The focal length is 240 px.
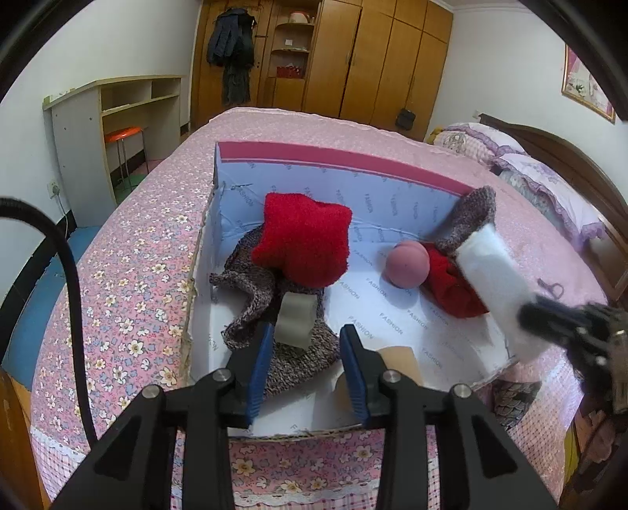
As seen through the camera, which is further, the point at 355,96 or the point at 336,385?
the point at 355,96

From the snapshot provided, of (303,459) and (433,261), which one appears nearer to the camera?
(303,459)

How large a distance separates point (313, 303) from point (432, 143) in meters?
1.94

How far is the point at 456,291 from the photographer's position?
0.17 meters

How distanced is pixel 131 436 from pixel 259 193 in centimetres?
17.0

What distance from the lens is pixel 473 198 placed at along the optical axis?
179 mm

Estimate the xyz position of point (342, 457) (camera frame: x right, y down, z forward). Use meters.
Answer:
(0.023, 0.109, 0.106)

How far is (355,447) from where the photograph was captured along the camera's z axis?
0.11 m

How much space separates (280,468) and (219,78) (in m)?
3.34

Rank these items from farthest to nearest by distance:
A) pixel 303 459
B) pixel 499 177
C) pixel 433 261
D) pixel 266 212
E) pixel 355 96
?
pixel 355 96
pixel 499 177
pixel 433 261
pixel 266 212
pixel 303 459

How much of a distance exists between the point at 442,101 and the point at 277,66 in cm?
198.0

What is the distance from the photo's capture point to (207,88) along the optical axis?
2.21 meters

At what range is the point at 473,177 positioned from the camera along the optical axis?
0.77 metres

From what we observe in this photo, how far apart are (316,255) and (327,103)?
105.06 inches

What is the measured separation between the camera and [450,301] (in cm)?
17.4

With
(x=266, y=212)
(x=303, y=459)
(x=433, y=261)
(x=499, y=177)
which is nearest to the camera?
(x=303, y=459)

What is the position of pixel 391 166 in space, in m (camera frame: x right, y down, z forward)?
(0.071, -0.082, 0.172)

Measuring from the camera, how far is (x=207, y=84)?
7.131 feet

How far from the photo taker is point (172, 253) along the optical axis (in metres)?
0.18

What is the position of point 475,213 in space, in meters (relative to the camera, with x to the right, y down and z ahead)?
(0.158, -0.051, 0.176)

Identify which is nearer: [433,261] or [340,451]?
[340,451]

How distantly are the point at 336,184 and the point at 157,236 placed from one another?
6.61 inches

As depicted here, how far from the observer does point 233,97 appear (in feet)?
7.64
